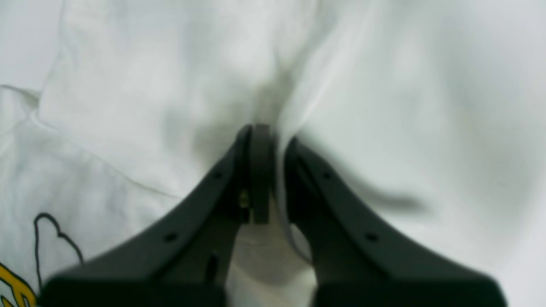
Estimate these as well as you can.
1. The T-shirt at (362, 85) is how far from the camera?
Maybe 11.8 cm.
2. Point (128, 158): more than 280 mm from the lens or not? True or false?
False
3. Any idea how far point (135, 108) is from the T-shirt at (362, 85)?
They're about 13.0 cm apart.
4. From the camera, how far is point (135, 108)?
Approximately 14.0 cm.
